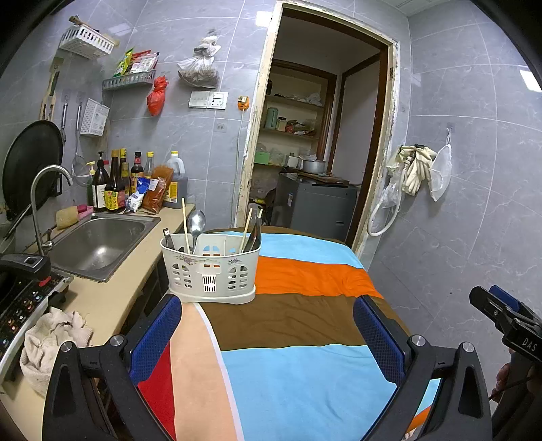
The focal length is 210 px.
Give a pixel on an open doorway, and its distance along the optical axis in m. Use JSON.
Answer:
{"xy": [312, 153], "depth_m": 2.153}

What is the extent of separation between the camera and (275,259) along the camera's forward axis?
0.588 metres

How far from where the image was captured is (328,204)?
144.6 cm

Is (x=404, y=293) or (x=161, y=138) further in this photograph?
(x=404, y=293)

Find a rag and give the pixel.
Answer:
(54, 339)

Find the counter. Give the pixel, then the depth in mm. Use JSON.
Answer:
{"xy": [102, 299], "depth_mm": 314}

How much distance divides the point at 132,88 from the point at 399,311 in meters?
1.774

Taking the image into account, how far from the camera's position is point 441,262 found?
0.670 m

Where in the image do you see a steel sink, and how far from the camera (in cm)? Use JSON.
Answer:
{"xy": [98, 244], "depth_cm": 65.5}

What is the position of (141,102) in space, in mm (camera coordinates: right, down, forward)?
(-607, -640, 708)

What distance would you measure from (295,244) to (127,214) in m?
0.686

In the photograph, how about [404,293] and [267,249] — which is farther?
[404,293]

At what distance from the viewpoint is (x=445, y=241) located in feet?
2.157

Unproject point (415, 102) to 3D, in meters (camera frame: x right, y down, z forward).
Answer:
(0.832, -0.750, 0.763)

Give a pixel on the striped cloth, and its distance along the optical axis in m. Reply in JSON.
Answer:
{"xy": [305, 332], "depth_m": 0.351}

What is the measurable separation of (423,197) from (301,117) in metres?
1.749

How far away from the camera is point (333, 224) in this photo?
1526 mm

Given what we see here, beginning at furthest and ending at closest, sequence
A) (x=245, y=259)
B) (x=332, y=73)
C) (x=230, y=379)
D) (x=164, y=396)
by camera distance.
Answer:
(x=332, y=73) > (x=245, y=259) > (x=230, y=379) > (x=164, y=396)

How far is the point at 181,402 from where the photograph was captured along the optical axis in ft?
0.623

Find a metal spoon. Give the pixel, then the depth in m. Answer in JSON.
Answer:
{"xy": [196, 224], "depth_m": 0.408}

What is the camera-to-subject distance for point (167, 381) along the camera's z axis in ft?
0.696

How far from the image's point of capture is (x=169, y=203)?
844 millimetres

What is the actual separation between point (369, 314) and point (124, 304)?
0.419 meters
